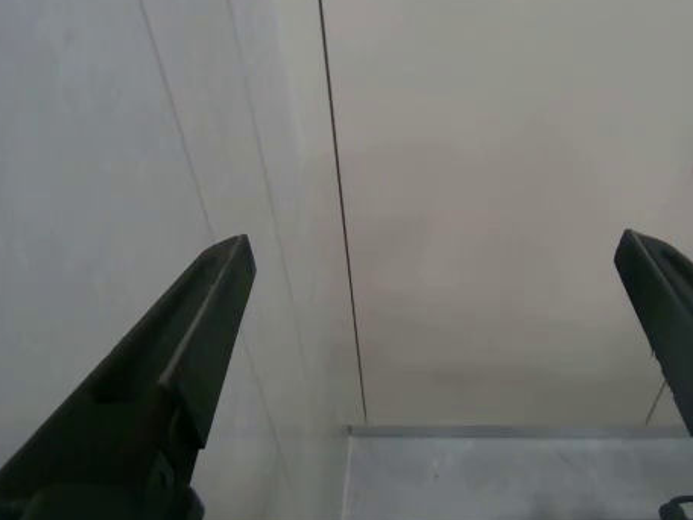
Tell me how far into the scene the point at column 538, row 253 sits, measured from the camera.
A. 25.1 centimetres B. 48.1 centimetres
B
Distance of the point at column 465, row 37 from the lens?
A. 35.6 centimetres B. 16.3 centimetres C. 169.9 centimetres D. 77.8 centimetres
A
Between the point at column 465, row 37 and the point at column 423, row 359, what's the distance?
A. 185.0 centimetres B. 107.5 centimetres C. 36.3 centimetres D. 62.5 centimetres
C
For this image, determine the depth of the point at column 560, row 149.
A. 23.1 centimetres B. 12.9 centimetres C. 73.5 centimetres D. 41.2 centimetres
D
